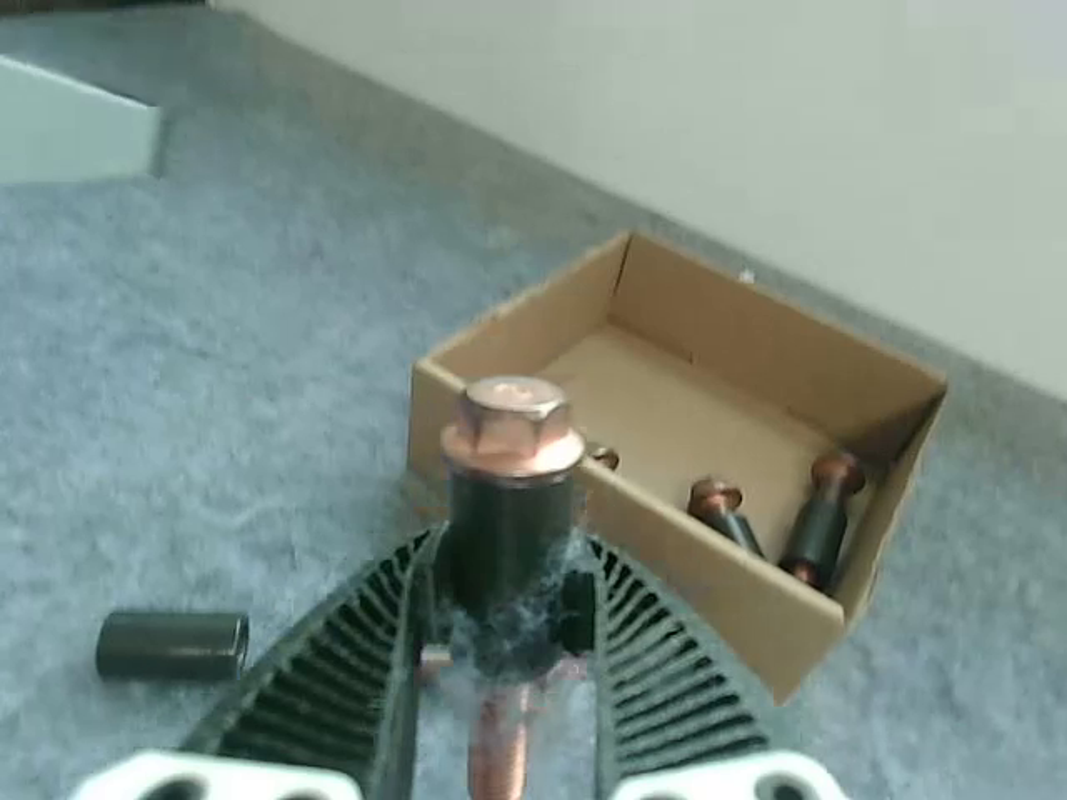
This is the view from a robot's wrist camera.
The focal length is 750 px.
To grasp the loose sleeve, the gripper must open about 2 centimeters.
